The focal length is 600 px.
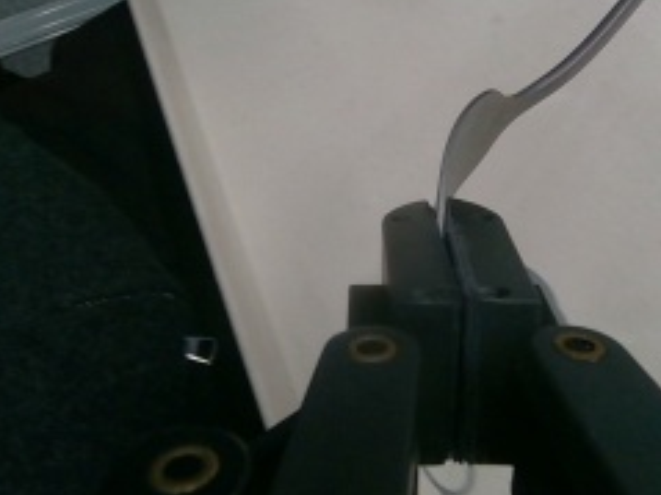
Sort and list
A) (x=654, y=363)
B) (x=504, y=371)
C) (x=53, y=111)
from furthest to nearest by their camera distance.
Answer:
(x=53, y=111) > (x=654, y=363) > (x=504, y=371)

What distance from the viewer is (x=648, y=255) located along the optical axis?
18.3cm

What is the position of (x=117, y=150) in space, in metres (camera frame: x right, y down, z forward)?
(-0.103, -0.048, 0.302)

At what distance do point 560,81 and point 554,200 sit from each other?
0.048 m

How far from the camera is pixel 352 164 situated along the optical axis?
21.4cm

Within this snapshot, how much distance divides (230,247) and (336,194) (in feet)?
0.131

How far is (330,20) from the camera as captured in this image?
0.245m

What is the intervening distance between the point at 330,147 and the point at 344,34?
0.055m

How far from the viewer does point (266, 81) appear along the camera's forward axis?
0.775ft

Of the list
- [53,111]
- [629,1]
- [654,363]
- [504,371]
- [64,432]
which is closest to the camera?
[504,371]

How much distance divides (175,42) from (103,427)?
15.2 centimetres

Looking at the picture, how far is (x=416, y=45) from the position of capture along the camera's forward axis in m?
0.233

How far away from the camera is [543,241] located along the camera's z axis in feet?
0.626

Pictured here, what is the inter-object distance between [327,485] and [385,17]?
221 millimetres

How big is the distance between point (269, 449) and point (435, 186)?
15.3 cm

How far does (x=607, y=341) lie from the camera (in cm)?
7.3

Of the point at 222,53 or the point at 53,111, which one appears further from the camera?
the point at 53,111

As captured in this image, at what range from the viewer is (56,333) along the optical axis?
0.699 ft

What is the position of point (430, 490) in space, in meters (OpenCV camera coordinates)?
(0.028, 0.067, 0.166)

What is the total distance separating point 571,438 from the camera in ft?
0.197

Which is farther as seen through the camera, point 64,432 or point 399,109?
point 399,109

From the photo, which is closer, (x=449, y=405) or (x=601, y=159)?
(x=449, y=405)

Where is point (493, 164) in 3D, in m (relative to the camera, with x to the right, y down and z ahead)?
(0.057, -0.029, 0.206)
